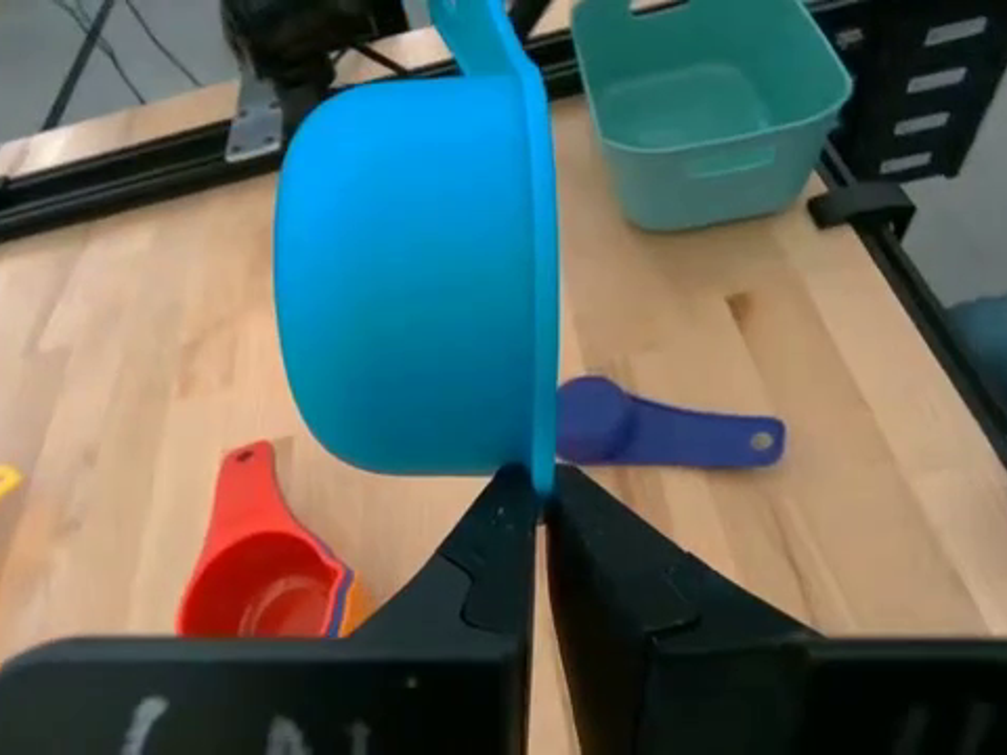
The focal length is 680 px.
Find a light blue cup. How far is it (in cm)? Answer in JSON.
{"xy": [418, 313], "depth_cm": 9.9}
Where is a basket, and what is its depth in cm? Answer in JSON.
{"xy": [716, 80], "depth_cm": 52.9}
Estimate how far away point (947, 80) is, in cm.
57.5
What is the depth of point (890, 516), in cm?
32.3
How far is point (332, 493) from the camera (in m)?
0.397
